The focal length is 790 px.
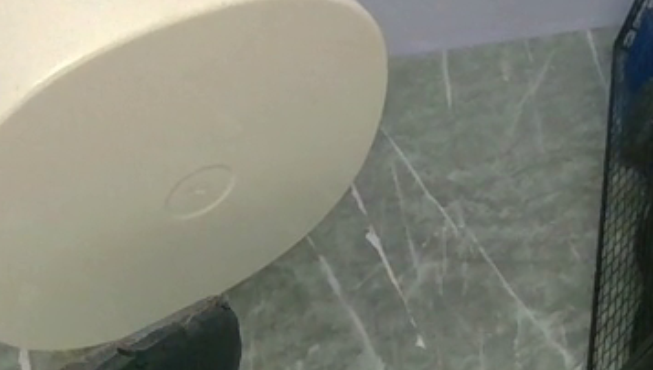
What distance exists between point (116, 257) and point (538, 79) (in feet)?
1.33

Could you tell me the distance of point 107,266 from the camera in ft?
1.35

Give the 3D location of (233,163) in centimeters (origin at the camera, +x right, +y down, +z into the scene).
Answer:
(-4.3, -1.0, 40.6)

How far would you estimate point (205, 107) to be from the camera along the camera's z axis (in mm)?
362

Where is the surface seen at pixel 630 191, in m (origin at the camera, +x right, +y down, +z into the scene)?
(0.240, 0.004, 0.594)

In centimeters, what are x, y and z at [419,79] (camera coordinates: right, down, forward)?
(7.9, -8.6, 65.5)

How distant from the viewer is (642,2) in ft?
2.16

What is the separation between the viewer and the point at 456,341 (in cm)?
51.5

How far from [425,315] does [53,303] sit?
22.7cm

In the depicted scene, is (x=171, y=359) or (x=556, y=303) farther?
(x=556, y=303)

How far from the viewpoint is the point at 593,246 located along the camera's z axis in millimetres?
569

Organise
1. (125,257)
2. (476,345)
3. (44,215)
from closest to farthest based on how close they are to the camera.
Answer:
(44,215) < (125,257) < (476,345)

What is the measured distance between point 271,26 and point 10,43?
9.7 cm

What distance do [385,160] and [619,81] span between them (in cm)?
23.0

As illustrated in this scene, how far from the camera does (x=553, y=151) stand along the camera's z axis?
2.041 feet

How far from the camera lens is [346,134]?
449mm

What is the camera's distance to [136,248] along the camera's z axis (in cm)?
41.3

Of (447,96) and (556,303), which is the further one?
(447,96)

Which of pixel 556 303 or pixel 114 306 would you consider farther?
pixel 556 303

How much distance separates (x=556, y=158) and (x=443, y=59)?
131mm

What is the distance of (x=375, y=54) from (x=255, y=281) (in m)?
0.19

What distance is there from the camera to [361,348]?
507mm

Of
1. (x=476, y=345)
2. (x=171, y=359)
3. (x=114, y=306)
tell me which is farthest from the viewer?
(x=476, y=345)
